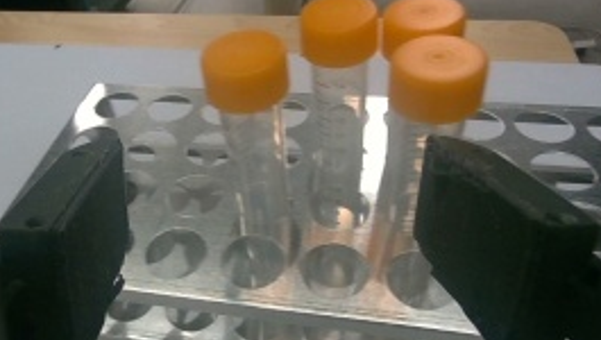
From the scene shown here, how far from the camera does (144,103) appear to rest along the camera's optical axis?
0.653 ft

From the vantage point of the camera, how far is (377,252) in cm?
14.5

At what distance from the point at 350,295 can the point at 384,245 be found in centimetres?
2.0

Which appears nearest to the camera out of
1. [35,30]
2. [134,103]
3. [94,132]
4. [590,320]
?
[590,320]

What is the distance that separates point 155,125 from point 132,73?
0.610 feet

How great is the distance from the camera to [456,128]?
113mm

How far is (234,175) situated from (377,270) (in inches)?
1.90

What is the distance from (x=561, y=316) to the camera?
0.08 m

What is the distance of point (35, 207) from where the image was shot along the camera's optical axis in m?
0.07

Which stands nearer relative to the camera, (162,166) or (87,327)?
(87,327)

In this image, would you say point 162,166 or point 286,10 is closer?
point 162,166

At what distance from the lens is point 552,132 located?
0.21m

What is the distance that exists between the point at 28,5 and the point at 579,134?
1.55m

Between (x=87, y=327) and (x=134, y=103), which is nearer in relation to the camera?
(x=87, y=327)

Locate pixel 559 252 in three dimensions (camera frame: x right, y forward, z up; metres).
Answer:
(0.036, 0.075, -0.012)

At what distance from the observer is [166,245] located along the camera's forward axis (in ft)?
0.48

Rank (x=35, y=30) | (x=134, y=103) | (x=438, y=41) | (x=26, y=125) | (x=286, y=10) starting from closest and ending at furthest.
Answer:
(x=438, y=41), (x=134, y=103), (x=26, y=125), (x=35, y=30), (x=286, y=10)

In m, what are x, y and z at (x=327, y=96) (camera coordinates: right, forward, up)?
(0.007, 0.145, 0.021)

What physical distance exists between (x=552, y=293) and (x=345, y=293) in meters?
0.07

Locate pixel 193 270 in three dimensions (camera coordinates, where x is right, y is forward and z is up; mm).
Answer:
(-31, 140, -29)

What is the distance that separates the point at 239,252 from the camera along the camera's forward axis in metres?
0.14

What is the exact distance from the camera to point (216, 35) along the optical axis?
17.08 inches

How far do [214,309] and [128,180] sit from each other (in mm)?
59
